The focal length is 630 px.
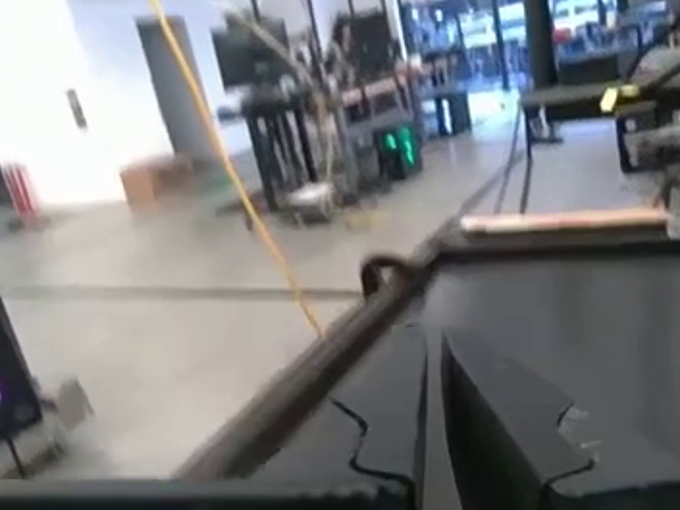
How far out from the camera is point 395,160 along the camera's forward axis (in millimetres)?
5457

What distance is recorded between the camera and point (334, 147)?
5338 millimetres

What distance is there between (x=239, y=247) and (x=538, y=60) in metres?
3.691

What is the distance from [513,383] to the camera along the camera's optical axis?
85 mm

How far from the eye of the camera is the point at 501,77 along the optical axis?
5.506 meters

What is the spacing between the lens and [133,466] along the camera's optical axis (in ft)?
7.389

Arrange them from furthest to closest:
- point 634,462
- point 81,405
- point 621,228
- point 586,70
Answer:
point 81,405 → point 586,70 → point 621,228 → point 634,462

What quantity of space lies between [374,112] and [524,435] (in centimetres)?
549.9

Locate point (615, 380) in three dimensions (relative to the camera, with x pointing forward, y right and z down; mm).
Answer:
(488, 221, 100)

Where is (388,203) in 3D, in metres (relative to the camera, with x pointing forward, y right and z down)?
(4.969, 0.392, -0.417)

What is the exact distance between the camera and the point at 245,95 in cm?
514.6

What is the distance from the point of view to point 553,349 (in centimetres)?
55.2

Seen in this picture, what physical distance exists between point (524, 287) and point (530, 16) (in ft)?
2.421

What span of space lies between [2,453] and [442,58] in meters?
4.593

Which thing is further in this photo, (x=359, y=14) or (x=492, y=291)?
(x=359, y=14)

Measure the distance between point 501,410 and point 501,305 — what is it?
24.06 inches

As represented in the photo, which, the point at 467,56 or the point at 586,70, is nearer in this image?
the point at 586,70

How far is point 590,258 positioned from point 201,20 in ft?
18.664

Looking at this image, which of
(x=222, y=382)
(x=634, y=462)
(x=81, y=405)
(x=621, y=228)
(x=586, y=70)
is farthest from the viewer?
(x=222, y=382)

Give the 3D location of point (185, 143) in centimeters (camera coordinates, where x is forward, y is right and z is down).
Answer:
(669.5, -161.8, -118.6)

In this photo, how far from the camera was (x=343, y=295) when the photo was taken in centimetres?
338.4

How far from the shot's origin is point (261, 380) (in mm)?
2680

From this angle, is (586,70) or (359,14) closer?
(586,70)
